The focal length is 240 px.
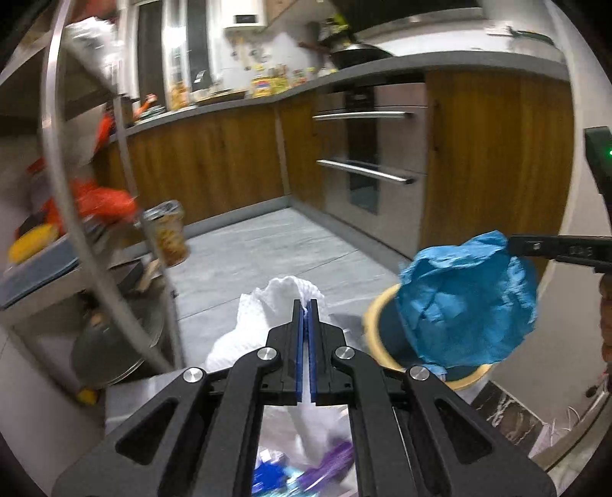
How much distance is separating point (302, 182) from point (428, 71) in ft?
3.276

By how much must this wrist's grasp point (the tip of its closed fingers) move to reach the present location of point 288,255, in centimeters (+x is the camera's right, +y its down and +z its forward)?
(-6.9, -1.1, 100.0)

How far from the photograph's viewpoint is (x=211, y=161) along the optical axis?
1.278 metres

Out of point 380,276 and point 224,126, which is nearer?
point 380,276

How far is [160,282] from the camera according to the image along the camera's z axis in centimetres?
81.8

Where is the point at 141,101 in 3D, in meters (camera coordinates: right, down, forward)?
(-1.362, -1.263, 1.330)

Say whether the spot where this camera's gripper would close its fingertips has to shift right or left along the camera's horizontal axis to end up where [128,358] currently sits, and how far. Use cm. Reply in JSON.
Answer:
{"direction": "left", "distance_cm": 38.4}

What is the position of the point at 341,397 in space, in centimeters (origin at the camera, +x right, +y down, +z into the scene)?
(1.2, 4.6, 6.2)

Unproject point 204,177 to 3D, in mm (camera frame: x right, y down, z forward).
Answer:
(-598, -447, 1300)

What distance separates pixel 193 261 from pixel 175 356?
0.718 metres

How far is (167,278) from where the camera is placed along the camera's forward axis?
33.56 inches

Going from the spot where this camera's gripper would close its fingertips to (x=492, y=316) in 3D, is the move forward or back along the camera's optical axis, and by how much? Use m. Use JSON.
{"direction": "forward", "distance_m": 0.044}

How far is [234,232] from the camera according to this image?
141.9 centimetres

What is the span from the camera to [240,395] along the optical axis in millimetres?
56

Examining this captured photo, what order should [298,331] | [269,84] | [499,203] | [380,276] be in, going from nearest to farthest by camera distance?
1. [298,331]
2. [499,203]
3. [380,276]
4. [269,84]

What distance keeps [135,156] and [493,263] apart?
1535mm

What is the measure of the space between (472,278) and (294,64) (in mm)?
2014

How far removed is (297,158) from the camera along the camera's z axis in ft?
4.307

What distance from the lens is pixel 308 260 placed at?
3.529ft

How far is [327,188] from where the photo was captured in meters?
1.144

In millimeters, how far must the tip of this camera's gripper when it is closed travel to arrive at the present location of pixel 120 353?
527

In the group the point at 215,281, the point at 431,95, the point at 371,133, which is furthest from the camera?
the point at 215,281

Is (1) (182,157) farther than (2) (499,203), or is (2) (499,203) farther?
(1) (182,157)

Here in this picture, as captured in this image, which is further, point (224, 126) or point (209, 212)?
point (209, 212)

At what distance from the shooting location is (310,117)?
40.90 inches

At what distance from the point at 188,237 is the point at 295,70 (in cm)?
148.9

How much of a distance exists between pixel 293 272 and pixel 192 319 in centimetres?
46.3
